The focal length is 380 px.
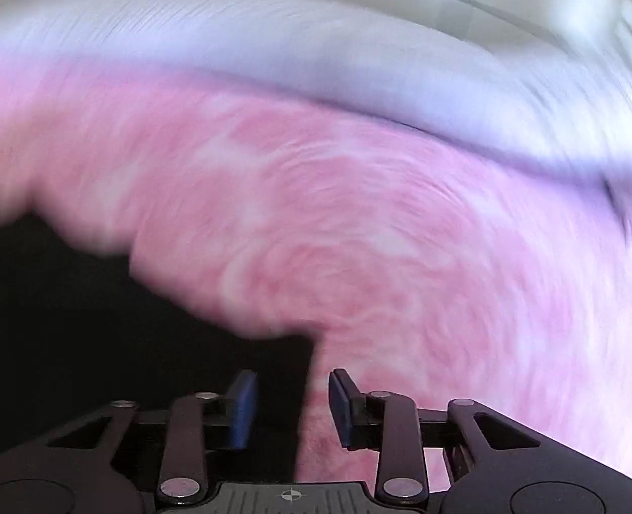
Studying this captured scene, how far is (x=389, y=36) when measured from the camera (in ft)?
1.744

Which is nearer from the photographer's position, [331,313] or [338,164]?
[331,313]

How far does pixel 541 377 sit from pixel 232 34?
1.783 ft

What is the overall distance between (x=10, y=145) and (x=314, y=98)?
1.344 feet

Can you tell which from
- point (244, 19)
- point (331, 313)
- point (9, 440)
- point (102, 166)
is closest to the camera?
point (9, 440)

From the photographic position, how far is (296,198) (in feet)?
1.118

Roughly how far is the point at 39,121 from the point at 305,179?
15.88 inches

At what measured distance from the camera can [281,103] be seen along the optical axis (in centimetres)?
47.9

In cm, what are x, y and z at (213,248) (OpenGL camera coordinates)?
(-7.7, 0.7, -27.7)

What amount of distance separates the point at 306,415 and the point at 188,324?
9.4 centimetres

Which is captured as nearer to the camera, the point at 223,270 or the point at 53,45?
the point at 223,270

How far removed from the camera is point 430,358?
23.5 cm

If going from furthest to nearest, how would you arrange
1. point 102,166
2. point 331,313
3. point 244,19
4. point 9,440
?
point 244,19, point 102,166, point 331,313, point 9,440

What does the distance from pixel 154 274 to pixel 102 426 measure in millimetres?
191

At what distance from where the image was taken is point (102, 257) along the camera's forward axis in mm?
249

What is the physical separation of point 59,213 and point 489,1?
180.7 cm

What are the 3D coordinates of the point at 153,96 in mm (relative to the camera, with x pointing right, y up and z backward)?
(-238, 245, -490)

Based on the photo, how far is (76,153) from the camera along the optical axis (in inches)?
13.84

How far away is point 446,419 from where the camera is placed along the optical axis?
0.269ft

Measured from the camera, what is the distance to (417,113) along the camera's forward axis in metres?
0.430

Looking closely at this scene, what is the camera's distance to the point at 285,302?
250mm

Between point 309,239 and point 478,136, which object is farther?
point 478,136

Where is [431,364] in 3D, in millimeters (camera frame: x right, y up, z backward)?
(76, -69, -232)
